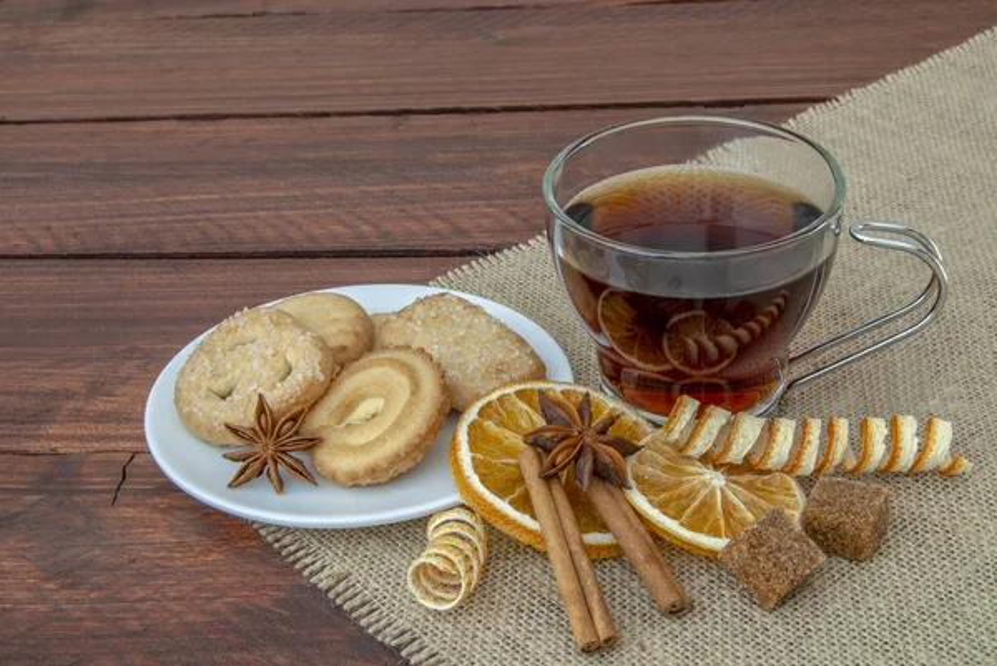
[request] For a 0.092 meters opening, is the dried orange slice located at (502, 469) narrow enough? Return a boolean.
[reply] true
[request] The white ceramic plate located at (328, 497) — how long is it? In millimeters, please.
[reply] approx. 119 millimeters
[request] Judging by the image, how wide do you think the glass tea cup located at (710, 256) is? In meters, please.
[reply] approx. 0.094 meters
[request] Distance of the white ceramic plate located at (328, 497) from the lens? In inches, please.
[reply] approx. 21.9 inches
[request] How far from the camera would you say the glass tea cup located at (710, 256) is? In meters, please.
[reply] approx. 0.542 meters
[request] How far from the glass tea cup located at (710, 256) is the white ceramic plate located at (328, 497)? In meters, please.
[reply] approx. 0.129 meters
